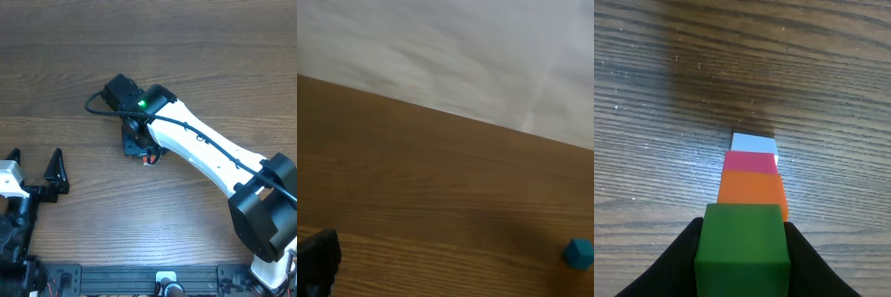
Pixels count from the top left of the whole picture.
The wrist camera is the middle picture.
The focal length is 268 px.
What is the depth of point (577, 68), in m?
0.60
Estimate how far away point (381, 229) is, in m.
0.30
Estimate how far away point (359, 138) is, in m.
0.44
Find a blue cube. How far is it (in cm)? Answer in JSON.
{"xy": [578, 252], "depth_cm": 33.6}
